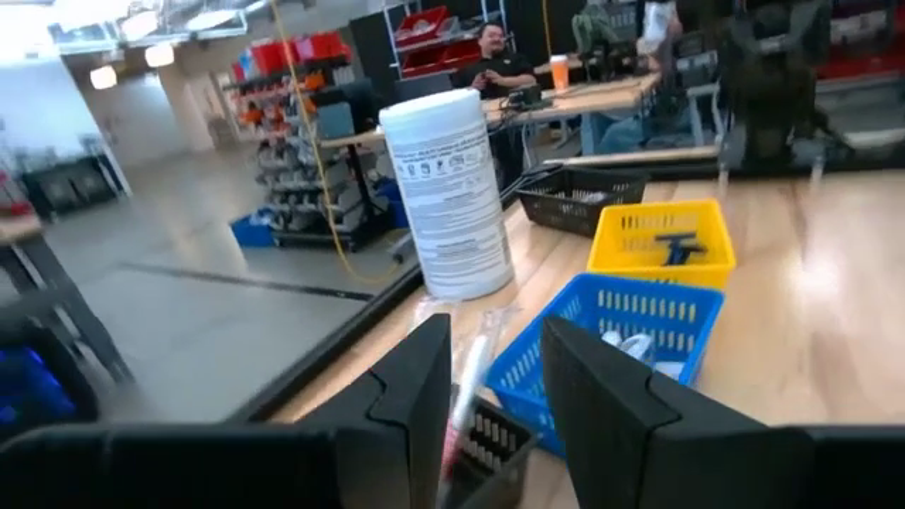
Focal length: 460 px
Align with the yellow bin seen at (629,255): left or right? Right
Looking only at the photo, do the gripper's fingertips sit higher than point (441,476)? Yes
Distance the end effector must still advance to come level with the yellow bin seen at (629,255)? 0.384 m
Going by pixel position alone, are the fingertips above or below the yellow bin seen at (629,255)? Below
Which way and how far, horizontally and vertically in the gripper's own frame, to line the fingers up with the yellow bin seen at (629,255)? 0.182 m right / 0.115 m down
